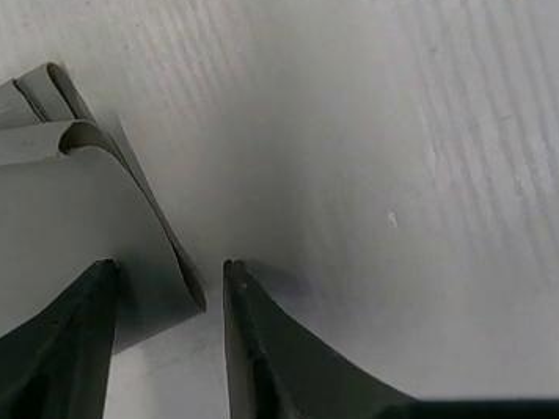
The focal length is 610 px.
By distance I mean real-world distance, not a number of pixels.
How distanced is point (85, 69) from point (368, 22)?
66 mm

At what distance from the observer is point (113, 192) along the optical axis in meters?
0.15

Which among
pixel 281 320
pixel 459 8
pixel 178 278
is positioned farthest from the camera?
pixel 178 278

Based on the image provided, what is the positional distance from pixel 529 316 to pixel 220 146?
8.1cm

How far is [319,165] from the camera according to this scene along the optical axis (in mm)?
142

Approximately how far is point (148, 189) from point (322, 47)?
0.05 metres

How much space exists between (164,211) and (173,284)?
1.9 centimetres

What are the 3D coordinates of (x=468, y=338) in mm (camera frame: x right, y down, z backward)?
(44, 30, -151)

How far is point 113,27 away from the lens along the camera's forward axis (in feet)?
0.45

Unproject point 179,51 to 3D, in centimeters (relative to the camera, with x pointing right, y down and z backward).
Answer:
(-2.3, -3.6, -13.7)

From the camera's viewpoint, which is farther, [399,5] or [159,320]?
[159,320]

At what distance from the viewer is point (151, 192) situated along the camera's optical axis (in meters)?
0.15

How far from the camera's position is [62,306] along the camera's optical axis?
0.11 m

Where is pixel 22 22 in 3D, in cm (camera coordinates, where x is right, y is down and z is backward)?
(-6.1, -4.5, -13.8)

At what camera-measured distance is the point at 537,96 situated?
134 millimetres

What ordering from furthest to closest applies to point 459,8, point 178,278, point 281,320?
point 178,278
point 459,8
point 281,320

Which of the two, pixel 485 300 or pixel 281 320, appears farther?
pixel 485 300

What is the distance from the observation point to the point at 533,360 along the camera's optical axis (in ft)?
0.50

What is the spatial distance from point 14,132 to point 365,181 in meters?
0.09

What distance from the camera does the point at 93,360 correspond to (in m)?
0.09

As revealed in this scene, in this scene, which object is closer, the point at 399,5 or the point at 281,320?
the point at 281,320

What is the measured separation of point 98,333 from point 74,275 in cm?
6.4

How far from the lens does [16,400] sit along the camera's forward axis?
6.9 cm
